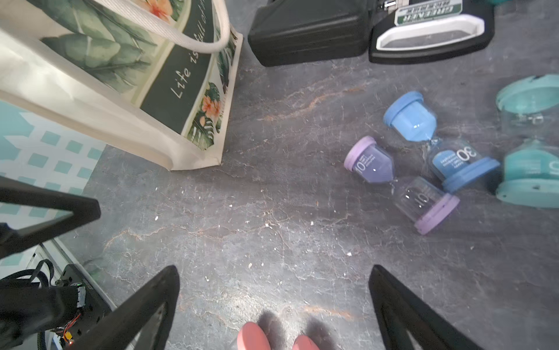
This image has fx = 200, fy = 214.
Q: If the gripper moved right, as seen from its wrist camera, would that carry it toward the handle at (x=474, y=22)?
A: yes
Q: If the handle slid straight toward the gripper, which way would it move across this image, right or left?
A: left
